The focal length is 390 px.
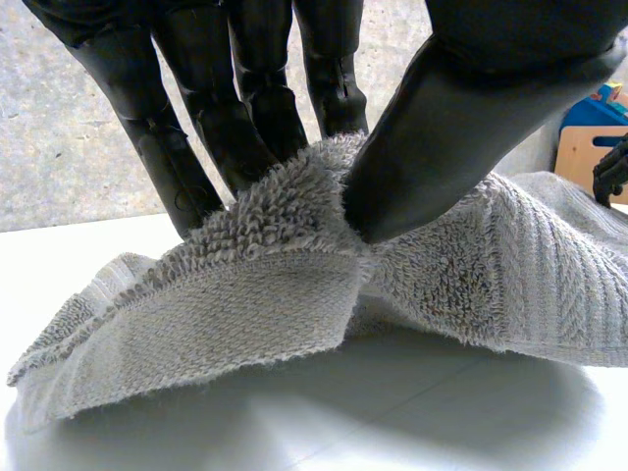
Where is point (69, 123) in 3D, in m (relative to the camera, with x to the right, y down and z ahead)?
(-0.342, -0.161, 0.532)

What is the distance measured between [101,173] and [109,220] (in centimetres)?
7.2

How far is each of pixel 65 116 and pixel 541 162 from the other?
137.9cm

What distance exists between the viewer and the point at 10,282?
38.2 centimetres

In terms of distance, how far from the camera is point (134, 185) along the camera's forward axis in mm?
598

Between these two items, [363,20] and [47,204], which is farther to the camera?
[363,20]

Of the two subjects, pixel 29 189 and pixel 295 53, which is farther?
pixel 295 53

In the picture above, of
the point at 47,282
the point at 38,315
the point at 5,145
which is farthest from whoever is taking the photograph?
the point at 5,145

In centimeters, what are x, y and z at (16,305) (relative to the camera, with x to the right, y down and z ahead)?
(-26.5, 5.9, 33.8)

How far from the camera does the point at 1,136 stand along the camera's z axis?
494 mm

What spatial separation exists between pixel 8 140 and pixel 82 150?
0.084 metres

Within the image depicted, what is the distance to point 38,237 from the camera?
1.652 ft

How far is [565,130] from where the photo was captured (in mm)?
1237

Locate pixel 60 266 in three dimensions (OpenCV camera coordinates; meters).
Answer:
(-0.282, 0.031, 0.423)

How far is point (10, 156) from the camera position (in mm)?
504

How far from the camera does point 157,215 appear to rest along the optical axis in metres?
0.617

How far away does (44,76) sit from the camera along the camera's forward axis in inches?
19.87

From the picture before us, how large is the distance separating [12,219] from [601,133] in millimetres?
1466

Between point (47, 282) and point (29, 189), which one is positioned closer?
point (47, 282)

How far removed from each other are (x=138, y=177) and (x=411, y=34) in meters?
0.652

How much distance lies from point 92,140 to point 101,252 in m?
0.192

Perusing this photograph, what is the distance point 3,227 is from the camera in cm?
51.6

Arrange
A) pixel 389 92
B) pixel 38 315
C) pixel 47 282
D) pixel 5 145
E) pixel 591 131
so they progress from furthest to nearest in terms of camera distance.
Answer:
1. pixel 591 131
2. pixel 389 92
3. pixel 5 145
4. pixel 47 282
5. pixel 38 315
